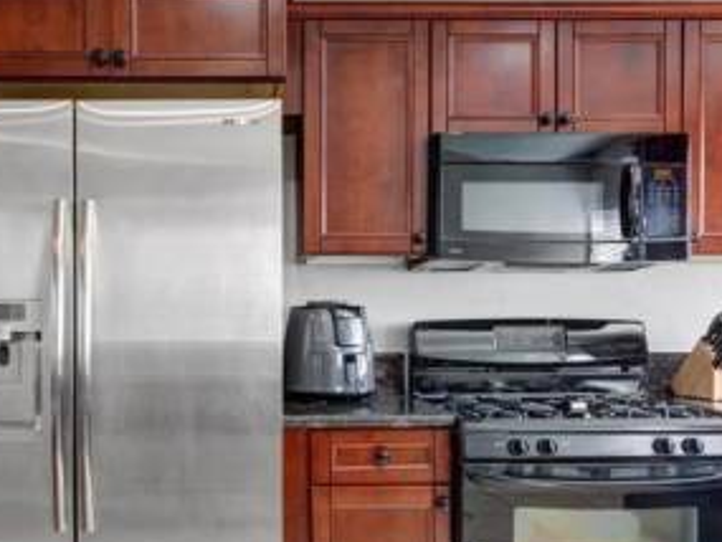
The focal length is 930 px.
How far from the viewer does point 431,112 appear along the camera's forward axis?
10.1 ft

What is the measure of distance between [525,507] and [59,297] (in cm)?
144

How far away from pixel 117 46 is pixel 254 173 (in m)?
0.61

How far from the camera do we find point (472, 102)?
3109 mm

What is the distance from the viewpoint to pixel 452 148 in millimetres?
3043

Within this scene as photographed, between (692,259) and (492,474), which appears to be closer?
(492,474)

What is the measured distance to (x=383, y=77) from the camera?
3.09 m

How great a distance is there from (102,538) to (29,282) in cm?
73

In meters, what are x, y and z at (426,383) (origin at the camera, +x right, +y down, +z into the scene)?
(0.22, 0.41, 3.27)

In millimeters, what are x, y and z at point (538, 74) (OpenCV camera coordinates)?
(561, -621, 3140)

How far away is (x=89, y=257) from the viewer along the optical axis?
96.9 inches

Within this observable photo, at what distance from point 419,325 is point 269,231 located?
0.94m

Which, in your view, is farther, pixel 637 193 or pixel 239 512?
pixel 637 193

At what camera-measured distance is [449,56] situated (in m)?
3.11

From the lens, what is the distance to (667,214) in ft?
10.2

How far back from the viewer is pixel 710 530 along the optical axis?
2.72m

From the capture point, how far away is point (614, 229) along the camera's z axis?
311 centimetres

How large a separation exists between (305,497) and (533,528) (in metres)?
0.66

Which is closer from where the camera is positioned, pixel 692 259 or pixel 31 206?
pixel 31 206

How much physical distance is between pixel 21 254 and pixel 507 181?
5.03ft

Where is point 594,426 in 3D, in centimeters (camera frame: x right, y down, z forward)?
(66, 46, 271)
